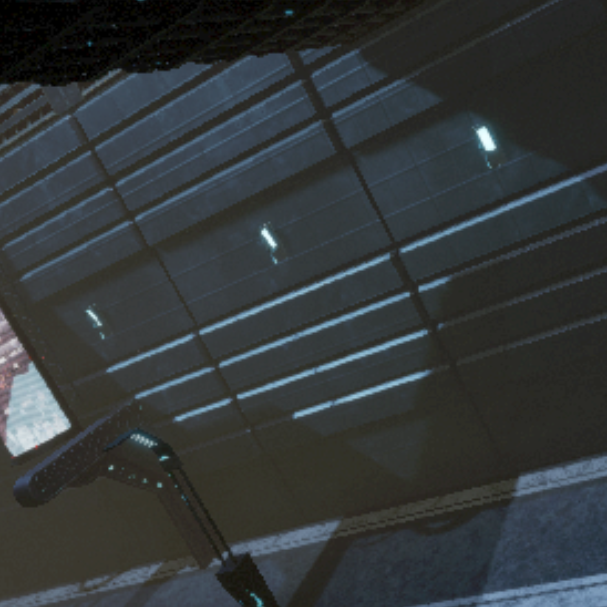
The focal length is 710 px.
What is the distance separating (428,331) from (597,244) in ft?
14.0

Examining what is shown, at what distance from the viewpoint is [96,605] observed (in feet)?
74.0

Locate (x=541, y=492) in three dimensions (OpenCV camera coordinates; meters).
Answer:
(5.15, 4.05, 14.93)

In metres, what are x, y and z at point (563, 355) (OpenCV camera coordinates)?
(5.47, 1.10, 14.25)

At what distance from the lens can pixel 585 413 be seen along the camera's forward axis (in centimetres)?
1475

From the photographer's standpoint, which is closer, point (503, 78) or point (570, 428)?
point (503, 78)

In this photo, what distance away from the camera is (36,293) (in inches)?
813

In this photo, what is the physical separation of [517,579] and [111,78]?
1395 cm

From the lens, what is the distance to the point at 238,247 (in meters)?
17.3

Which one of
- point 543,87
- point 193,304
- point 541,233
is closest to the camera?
point 543,87

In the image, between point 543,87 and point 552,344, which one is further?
point 552,344

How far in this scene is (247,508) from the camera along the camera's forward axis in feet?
67.5

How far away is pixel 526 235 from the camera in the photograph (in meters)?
13.6

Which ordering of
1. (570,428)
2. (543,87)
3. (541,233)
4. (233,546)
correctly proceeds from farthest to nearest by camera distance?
1. (233,546)
2. (570,428)
3. (541,233)
4. (543,87)

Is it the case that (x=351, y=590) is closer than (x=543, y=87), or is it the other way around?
(x=543, y=87)

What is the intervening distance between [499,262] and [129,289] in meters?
9.84

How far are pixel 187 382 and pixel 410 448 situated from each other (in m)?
6.07

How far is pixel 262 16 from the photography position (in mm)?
8402

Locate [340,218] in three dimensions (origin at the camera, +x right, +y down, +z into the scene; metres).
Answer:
(0.88, -1.91, 15.72)

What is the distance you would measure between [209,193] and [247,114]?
2.21m

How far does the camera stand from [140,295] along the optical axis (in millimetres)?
19304

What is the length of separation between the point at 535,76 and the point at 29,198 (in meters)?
13.1

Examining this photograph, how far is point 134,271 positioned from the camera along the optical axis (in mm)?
19078
